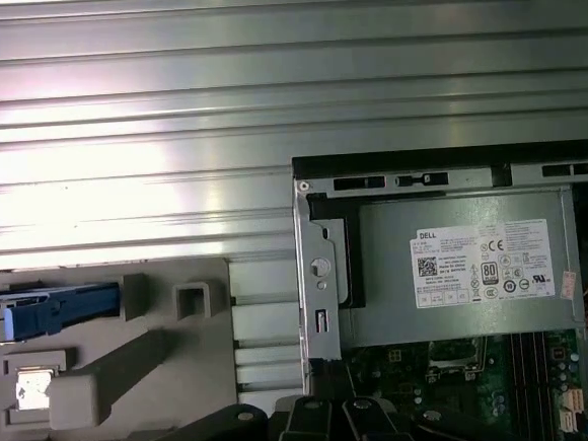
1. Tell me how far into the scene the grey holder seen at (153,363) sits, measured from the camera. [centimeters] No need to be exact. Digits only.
34
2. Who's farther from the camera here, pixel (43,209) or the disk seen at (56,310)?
pixel (43,209)
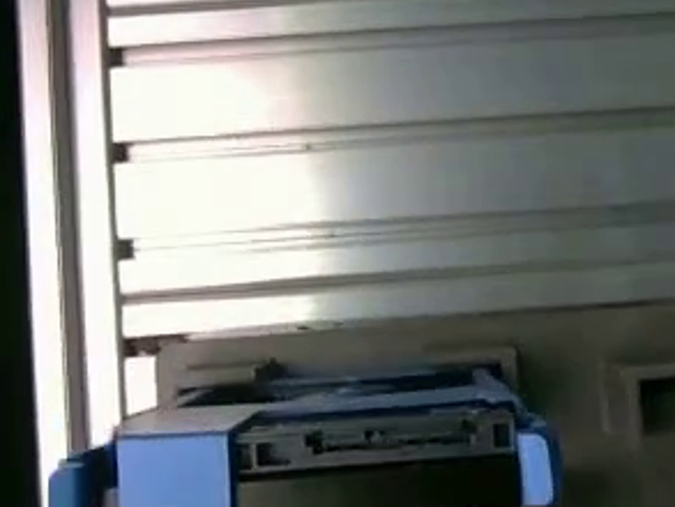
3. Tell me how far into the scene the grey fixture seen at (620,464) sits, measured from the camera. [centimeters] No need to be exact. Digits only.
36
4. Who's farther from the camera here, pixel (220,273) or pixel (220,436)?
pixel (220,273)
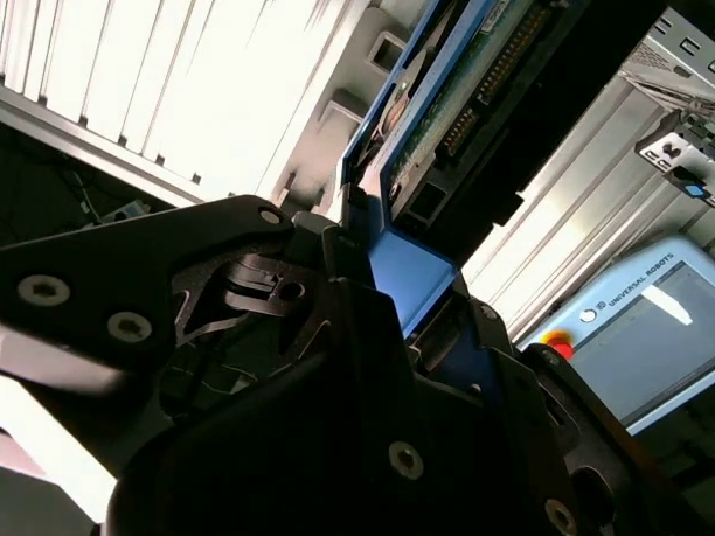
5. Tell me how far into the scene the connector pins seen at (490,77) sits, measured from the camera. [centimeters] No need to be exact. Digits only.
12
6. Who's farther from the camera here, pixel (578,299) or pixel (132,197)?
pixel (132,197)
